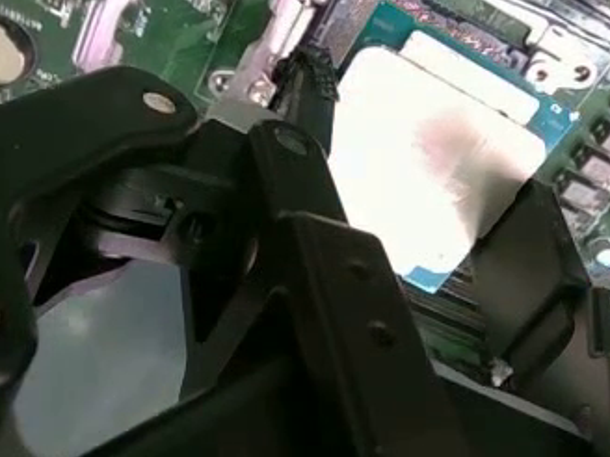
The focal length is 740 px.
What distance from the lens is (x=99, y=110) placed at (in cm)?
10.0

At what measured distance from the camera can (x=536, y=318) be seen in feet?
0.426

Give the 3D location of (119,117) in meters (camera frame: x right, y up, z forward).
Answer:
(-0.025, 0.015, 0.100)

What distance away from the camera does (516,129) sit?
0.145 meters

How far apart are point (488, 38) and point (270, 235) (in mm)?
140

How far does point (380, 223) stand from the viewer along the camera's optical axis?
16.0cm

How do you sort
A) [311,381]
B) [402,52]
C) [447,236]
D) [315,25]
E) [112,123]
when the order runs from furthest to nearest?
[315,25]
[447,236]
[402,52]
[112,123]
[311,381]

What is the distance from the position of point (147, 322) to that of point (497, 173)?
0.130 m

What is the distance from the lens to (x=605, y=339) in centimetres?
10.8

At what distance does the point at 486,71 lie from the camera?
5.59 inches

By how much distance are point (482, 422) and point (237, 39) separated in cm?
16.5

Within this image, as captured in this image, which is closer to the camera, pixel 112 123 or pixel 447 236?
pixel 112 123

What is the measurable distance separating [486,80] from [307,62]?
3.5 cm

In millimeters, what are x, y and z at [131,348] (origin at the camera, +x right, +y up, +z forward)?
(-52, -36, 227)

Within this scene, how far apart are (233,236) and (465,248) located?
6.8cm

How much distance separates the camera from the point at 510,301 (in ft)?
0.459

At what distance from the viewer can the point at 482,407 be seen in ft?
0.290

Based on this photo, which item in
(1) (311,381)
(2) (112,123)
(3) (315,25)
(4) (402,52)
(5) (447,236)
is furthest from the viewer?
(3) (315,25)

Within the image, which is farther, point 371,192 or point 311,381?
point 371,192

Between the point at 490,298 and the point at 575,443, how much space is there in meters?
0.059

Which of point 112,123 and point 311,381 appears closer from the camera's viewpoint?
point 311,381

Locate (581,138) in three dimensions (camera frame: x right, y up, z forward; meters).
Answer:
(0.088, 0.029, 0.229)

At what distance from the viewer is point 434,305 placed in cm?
26.8
